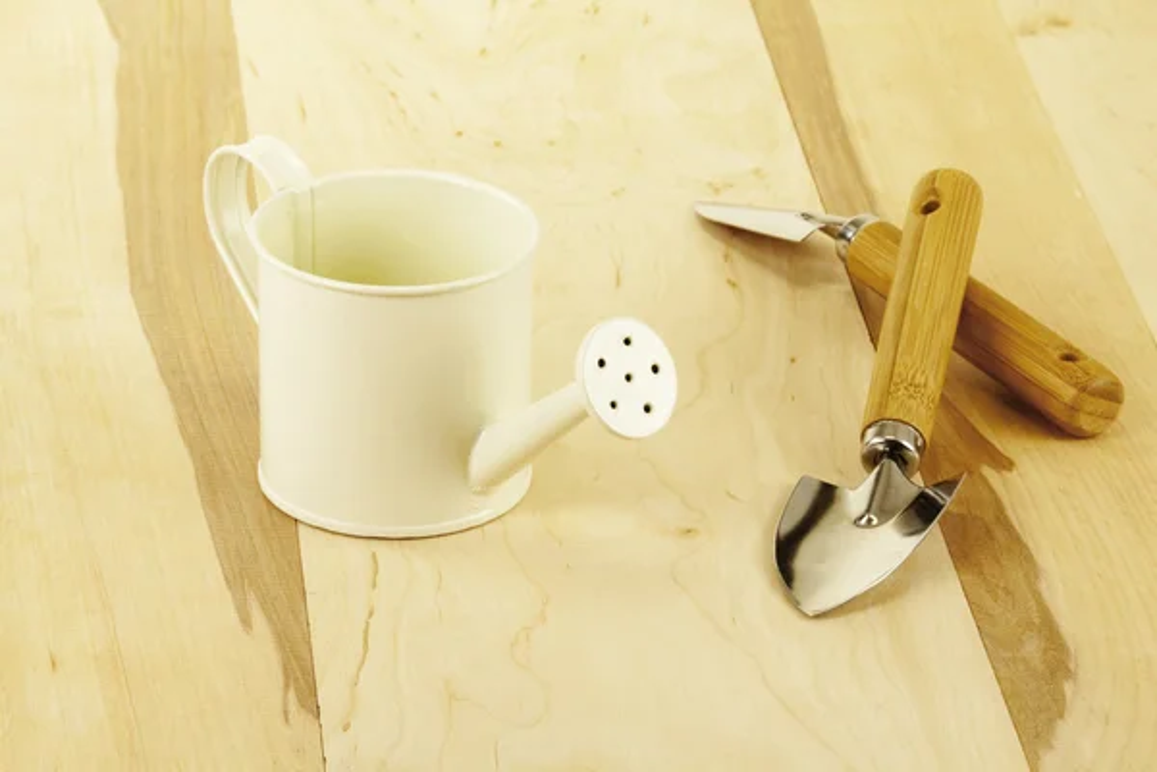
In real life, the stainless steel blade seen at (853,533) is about 7.2 centimeters long.
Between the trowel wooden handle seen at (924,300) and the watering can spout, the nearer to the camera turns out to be the watering can spout.
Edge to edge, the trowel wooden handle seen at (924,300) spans 2.6 centimeters.
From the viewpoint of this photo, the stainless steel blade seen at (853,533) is 92.9 centimeters away.
